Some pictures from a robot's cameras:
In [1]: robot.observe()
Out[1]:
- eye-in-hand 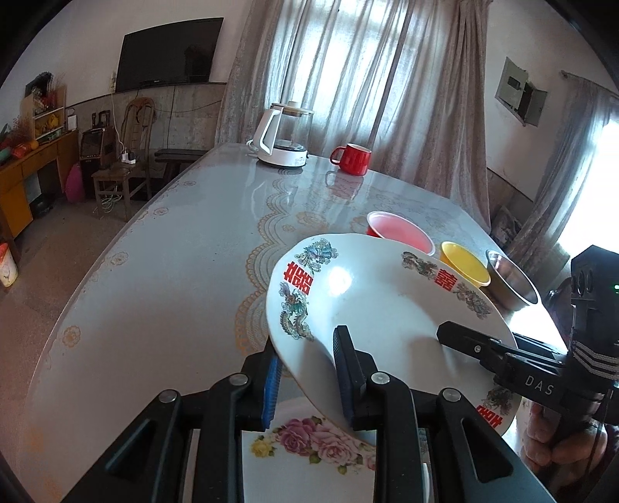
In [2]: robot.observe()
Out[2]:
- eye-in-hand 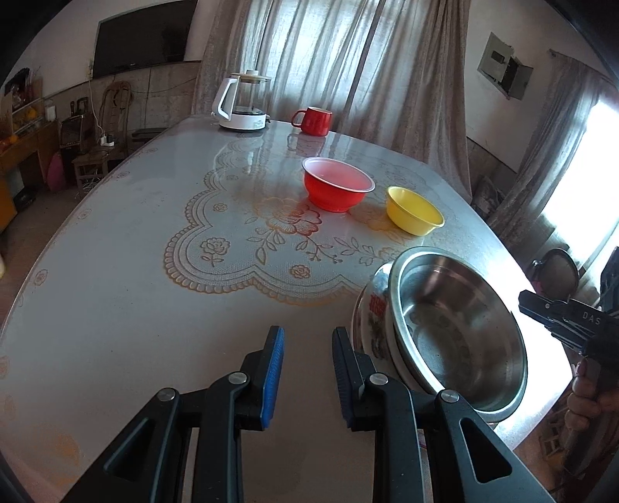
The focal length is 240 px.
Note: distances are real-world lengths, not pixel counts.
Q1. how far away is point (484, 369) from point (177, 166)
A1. 52.9 centimetres.

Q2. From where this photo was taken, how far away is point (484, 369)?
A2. 18.1 centimetres.

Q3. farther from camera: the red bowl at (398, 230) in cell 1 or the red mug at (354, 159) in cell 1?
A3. The red mug.

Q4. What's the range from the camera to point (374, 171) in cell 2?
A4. 55.2 centimetres.

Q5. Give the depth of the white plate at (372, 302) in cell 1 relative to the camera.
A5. 17.6 centimetres.

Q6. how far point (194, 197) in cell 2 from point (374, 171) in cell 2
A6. 44.4 centimetres.

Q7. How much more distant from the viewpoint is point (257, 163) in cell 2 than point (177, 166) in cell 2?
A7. 6.4 centimetres.

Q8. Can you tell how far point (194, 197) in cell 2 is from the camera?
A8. 29.1 centimetres.

